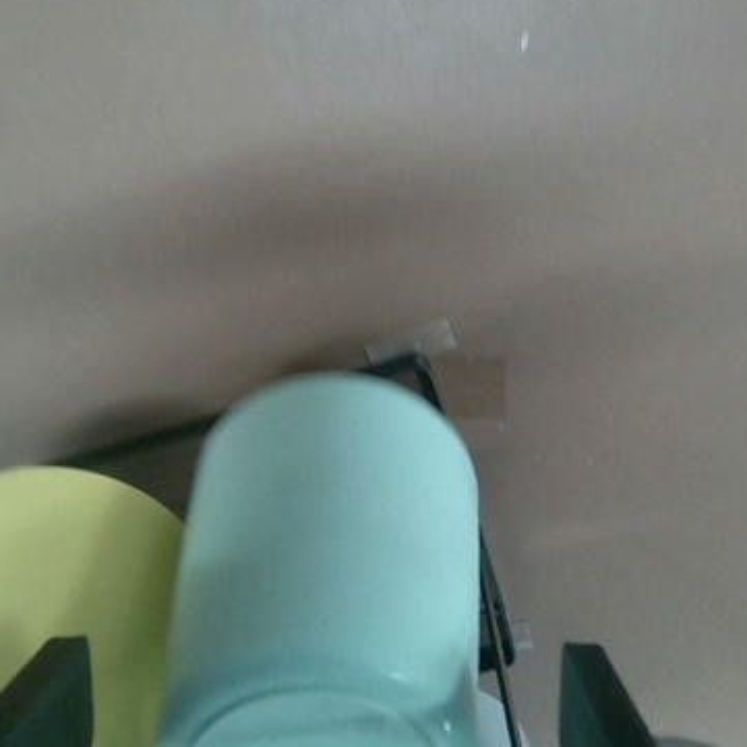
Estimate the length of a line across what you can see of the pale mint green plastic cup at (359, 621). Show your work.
Actual span ≈ 6.3 cm
Opposite edges: (174, 611), (477, 628)
Apparent span = √((477 − 174)² + (628 − 611)²) = 303 px
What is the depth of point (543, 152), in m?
0.261
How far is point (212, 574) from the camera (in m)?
0.164
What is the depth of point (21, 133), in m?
0.256
